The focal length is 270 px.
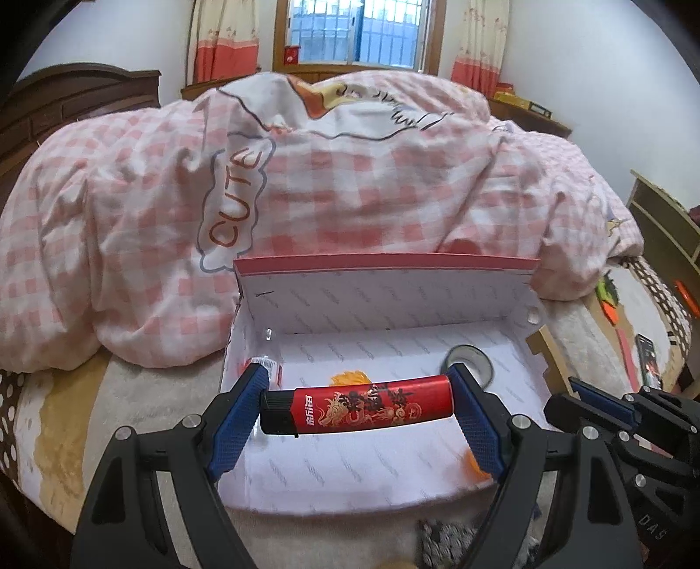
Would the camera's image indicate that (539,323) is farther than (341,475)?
Yes

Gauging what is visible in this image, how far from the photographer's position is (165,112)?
18.4 cm

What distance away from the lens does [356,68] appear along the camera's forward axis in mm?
1891

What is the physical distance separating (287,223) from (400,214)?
0.313 ft

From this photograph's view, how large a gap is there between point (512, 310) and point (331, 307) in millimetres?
198

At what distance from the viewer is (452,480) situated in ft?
0.514

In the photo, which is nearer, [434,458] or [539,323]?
[434,458]

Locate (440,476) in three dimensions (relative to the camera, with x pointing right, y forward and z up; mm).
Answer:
(63, 160, -137)

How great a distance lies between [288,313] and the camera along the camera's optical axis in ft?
0.750

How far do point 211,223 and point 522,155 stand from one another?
0.336 meters

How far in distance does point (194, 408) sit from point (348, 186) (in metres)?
0.227

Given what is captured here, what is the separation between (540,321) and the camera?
220mm

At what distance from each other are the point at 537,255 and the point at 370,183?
0.215 m

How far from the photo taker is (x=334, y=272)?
203mm

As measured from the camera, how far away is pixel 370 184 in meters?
0.210

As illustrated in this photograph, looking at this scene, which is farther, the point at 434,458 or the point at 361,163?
the point at 361,163

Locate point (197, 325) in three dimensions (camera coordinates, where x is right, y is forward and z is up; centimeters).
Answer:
(-13.6, 20.2, -2.8)

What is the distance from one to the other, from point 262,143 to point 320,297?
148 millimetres

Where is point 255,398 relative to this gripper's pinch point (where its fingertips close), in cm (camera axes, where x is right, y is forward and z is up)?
(-4.0, -3.3, -0.8)

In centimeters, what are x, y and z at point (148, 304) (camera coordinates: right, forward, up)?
(-18.3, 18.4, -0.9)

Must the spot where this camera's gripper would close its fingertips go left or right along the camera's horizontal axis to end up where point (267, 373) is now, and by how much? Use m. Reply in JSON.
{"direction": "left", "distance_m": 0.040}

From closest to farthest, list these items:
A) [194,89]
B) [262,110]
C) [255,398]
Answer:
1. [255,398]
2. [262,110]
3. [194,89]

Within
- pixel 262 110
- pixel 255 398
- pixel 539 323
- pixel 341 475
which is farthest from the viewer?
pixel 539 323

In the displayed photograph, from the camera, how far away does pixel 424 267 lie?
0.210 m

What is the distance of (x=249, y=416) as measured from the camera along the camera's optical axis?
0.294 ft

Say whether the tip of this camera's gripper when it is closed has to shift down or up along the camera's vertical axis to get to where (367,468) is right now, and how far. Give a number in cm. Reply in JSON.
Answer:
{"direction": "down", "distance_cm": 9.2}

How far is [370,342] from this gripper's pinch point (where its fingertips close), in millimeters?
119
